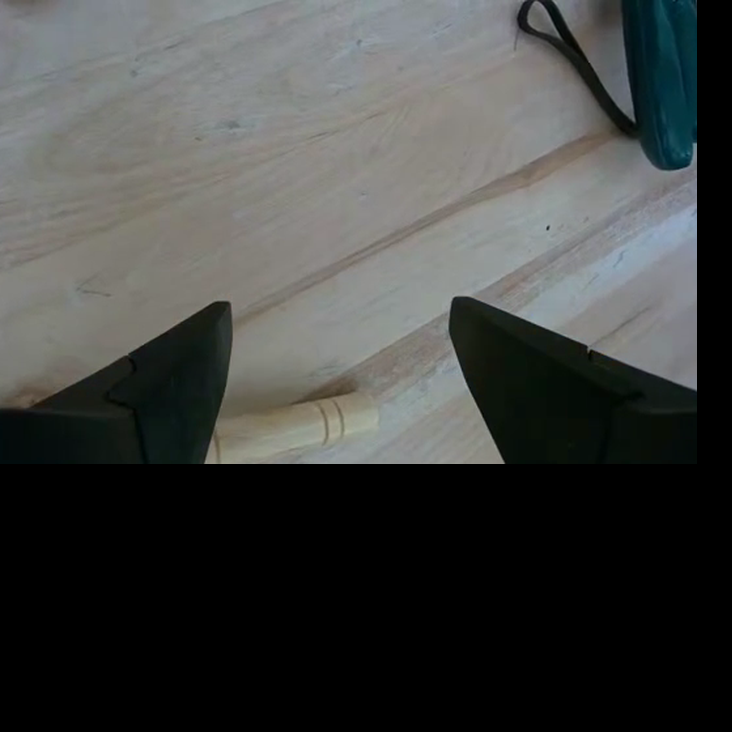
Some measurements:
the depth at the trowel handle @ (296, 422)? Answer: Roughly 15.6 centimetres.
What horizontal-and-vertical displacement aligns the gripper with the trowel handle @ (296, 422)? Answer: 1.1 centimetres to the left, 6.2 centimetres down.
